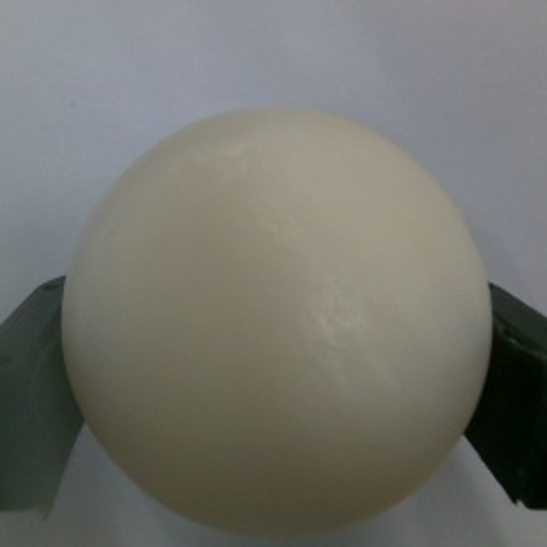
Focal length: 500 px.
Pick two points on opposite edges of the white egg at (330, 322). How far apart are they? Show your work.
Actual span: about 6.2 cm
Edge pixels: (64, 322), (488, 322)
Apparent span = 488 - 64 = 424 px
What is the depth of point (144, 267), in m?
0.066
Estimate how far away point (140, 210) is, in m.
0.068
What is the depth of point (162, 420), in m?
0.066
